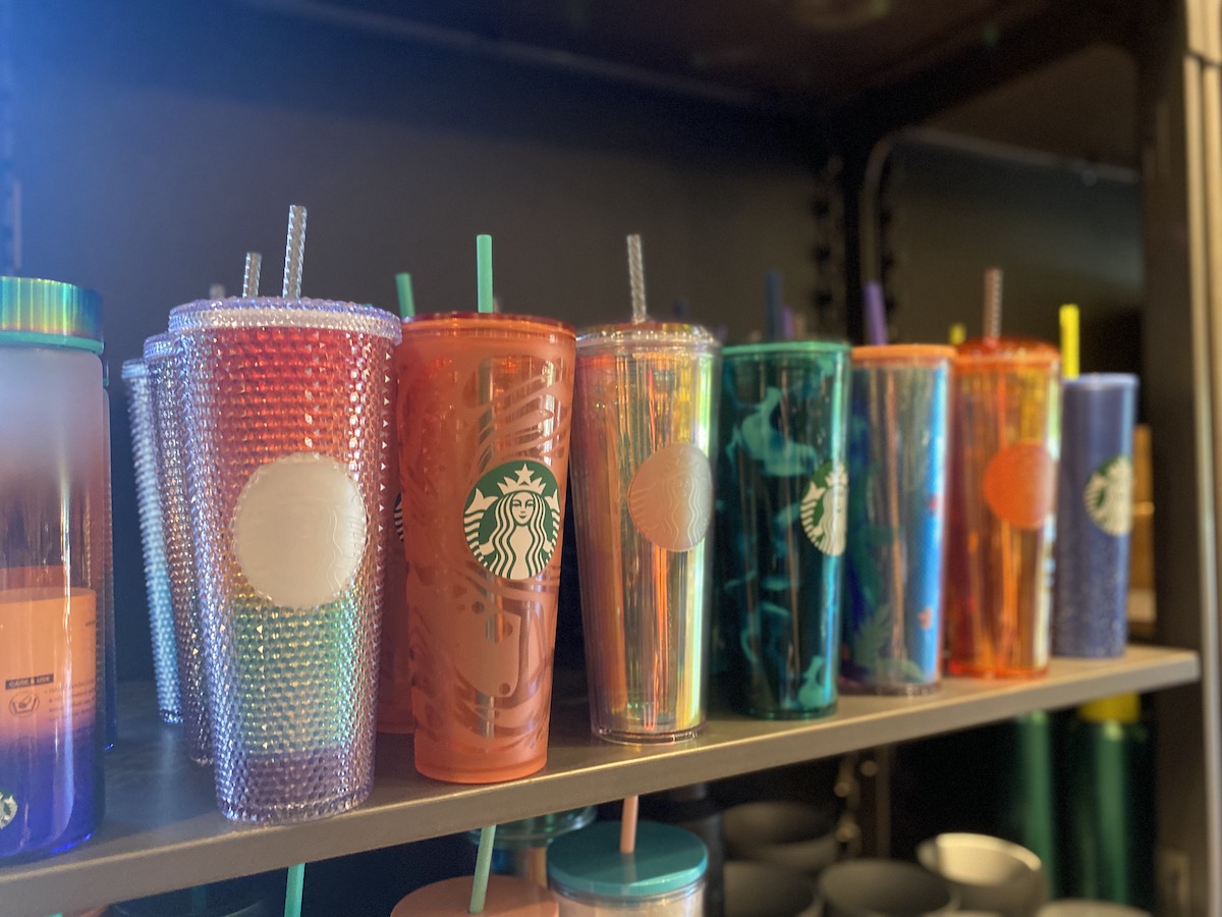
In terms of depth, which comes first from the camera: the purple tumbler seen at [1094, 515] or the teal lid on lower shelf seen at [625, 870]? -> The teal lid on lower shelf is closest.
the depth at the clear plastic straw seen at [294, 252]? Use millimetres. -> The depth is 612 mm.
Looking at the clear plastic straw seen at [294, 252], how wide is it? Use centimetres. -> 0.9 cm, roughly.
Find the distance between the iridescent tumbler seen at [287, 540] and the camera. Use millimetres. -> The depth is 555 mm.
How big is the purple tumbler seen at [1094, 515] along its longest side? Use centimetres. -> Approximately 19.0 cm.
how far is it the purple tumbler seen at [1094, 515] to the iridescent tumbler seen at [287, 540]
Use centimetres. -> That's roughly 56.5 cm.
